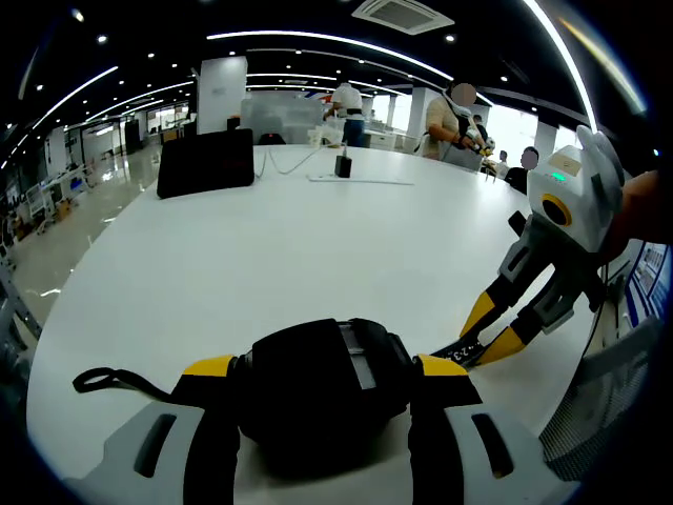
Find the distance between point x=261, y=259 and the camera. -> Its depth is about 254mm.
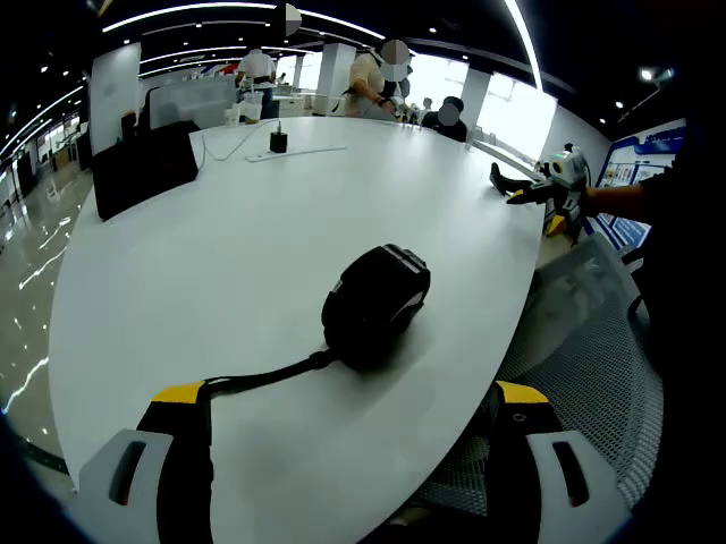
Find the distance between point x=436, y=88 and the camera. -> Its depth is about 4154mm.
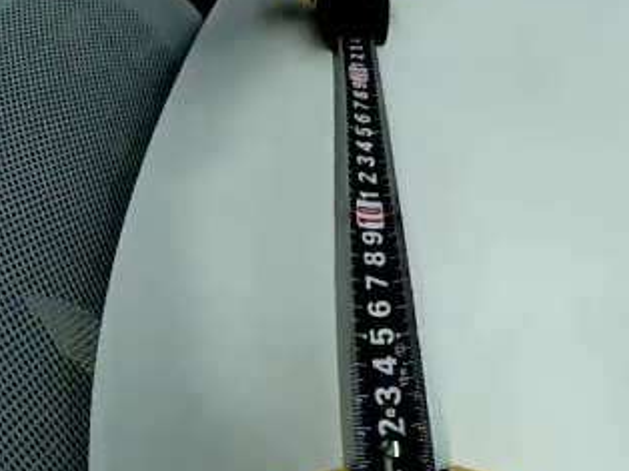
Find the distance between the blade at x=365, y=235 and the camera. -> Its depth is about 162mm.
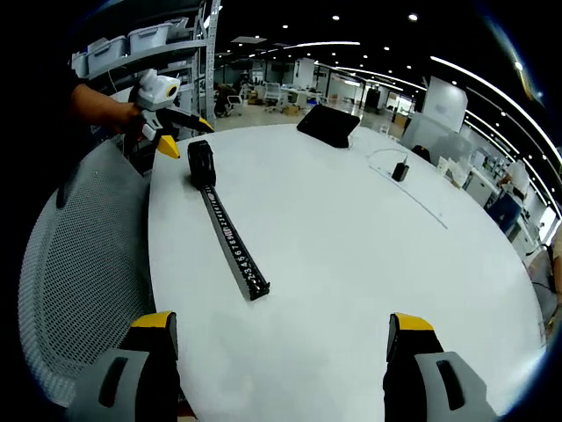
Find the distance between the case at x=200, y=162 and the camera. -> Its depth is about 318mm.
